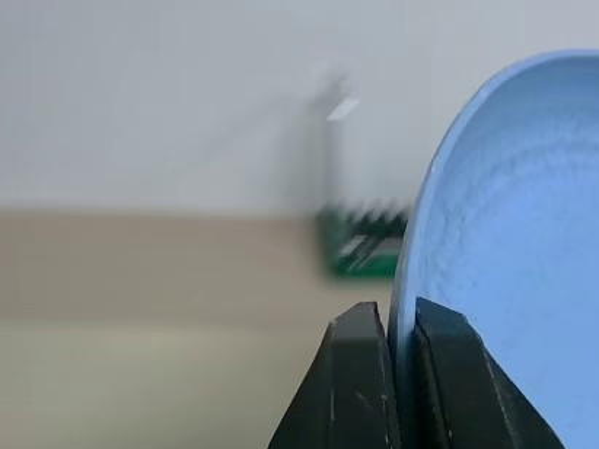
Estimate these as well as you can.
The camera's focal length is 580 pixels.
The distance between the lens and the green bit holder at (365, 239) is 51.7 centimetres.
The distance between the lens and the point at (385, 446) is 6.1 centimetres.
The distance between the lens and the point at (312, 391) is 7.2 centimetres.
